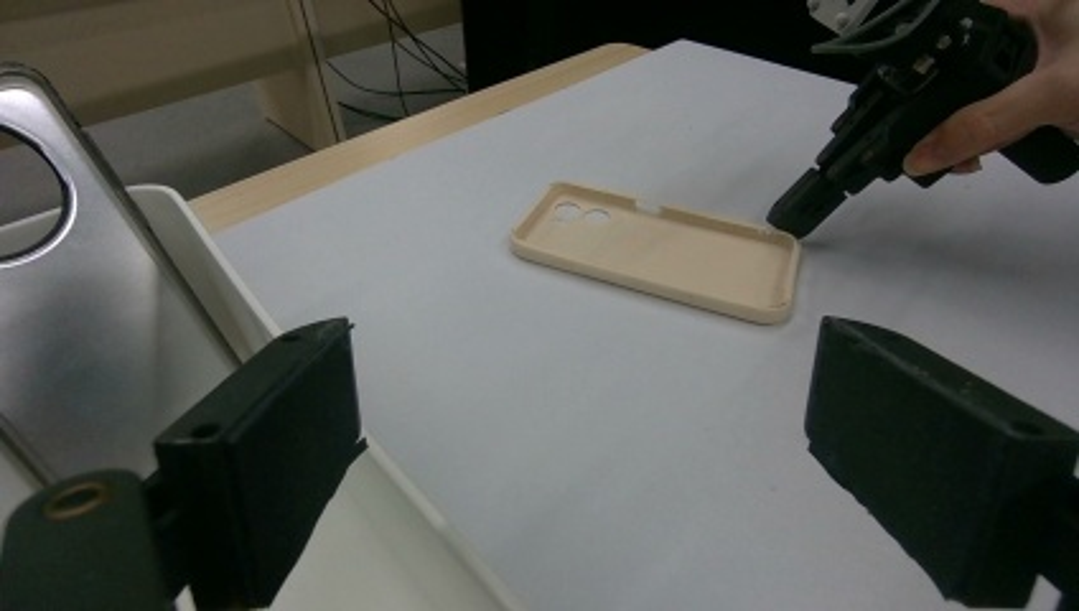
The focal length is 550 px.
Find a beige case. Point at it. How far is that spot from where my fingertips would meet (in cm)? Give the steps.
Where the fingertips would meet: at (586, 342), depth ≈ 11.4 cm
Beige case: at (708, 260), depth ≈ 34.1 cm
Ahead = object depth − fingertip depth = 34.1 − 11.4 = 22.7 cm
Right of the fingertips ≈ 9.5 cm
Down from the fingertips ≈ -3.5 cm
Straight-line distance = √(ahead² + right² + down²) = √(22.7² + 9.5² + (-3.5)²) = 24.9 cm
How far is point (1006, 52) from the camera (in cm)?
25.9
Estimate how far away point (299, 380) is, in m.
0.076
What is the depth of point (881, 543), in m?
0.213
